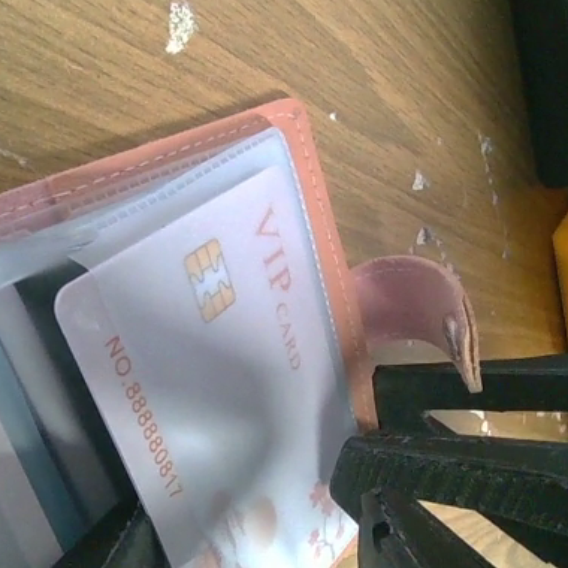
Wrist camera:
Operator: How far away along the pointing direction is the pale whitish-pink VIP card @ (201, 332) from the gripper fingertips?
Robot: 0.009 m
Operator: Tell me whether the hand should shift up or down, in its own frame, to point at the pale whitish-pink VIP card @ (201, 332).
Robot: up
